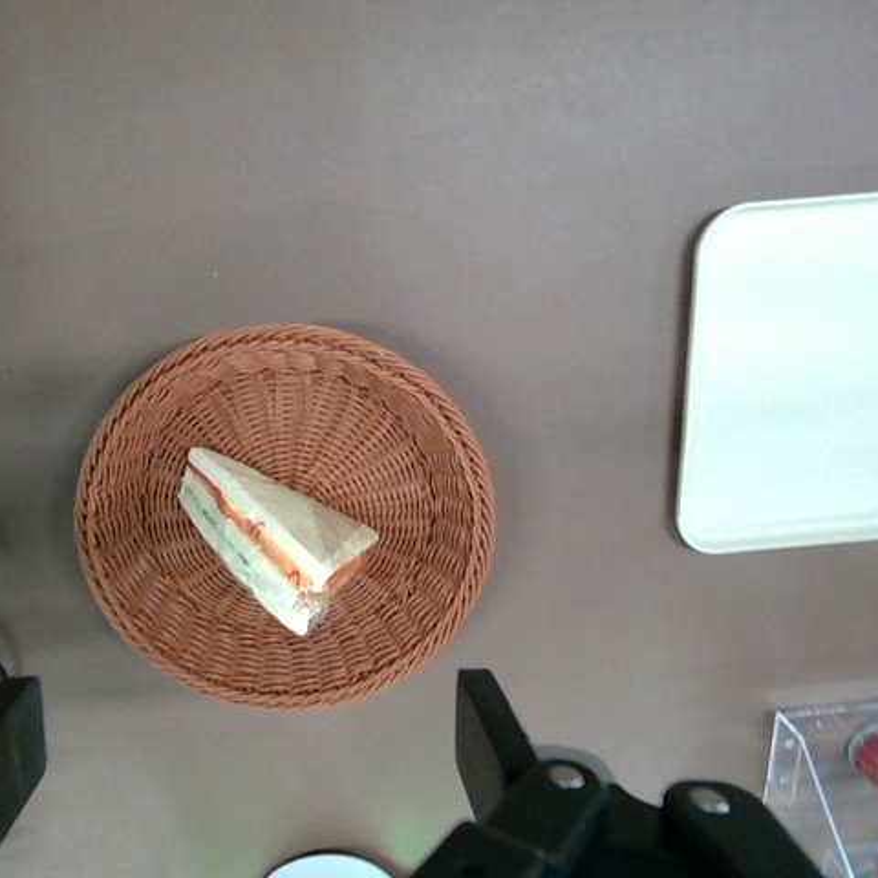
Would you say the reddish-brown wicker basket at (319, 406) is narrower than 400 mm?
Yes.
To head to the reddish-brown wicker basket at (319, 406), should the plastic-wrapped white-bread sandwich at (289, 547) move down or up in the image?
up
